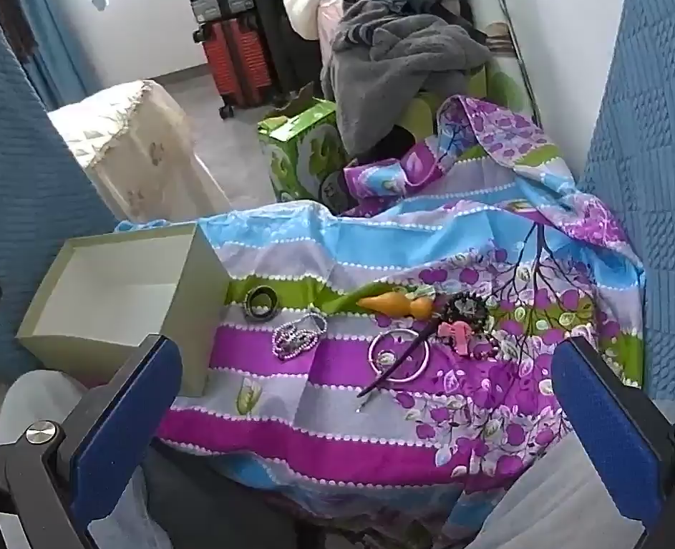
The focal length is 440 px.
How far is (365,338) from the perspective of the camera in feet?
1.584

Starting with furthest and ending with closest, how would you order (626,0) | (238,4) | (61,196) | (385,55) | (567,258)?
(238,4), (385,55), (61,196), (567,258), (626,0)

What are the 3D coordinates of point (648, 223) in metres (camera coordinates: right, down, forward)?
(0.312, -0.041, 0.361)

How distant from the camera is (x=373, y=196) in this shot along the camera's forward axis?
839mm

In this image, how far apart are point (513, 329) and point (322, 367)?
21.1 cm

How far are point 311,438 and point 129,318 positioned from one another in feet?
1.066

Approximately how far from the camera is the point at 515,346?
0.440 meters

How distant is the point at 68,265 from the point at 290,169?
21.89 inches

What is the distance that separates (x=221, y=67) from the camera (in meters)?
1.619

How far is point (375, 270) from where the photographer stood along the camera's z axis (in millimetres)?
544

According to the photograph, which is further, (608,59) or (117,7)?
(117,7)

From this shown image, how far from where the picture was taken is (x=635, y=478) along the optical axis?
0.213ft

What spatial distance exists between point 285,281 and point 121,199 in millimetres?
416

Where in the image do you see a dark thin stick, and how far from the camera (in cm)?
[392, 369], 44.2 cm

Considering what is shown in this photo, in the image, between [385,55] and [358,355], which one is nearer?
[358,355]

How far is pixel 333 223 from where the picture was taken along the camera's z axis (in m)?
0.597

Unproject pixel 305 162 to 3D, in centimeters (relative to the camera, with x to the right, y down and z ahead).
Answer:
(-7.5, -25.3, 97.9)

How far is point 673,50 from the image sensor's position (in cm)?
27.1
